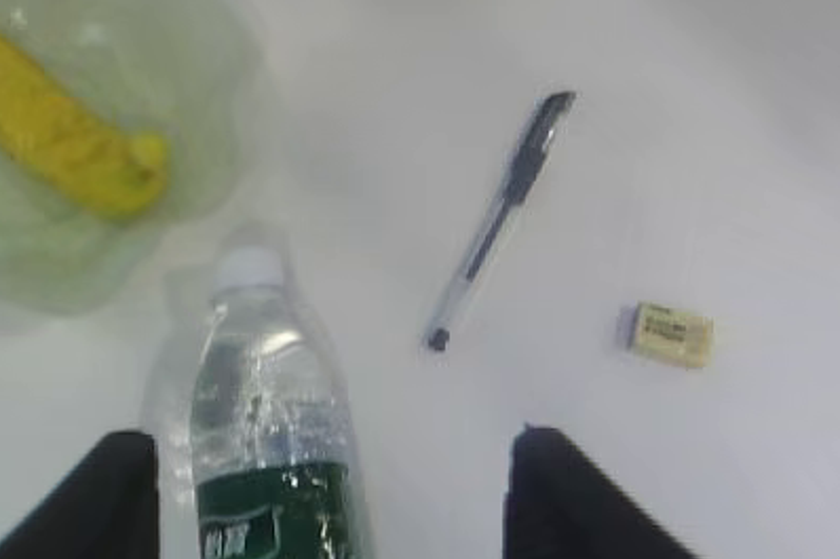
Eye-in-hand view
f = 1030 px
Input: Which would a vertical shutter slit moving right-to-left across the frame expose first, the bottle near (283, 545) or the eraser?
Output: the eraser
Input: If the eraser were pushed farther away from the gripper in the camera view, which side of the gripper would it end up on, right or left?
Output: right
Input: If I crop a thin strip at a time from the left side, which of the bottle near (283, 545) or the banana stays in the picture longer?
Output: the bottle
Input: If the photo were flipped vertically, which side would the banana be on, right or left?
Output: left
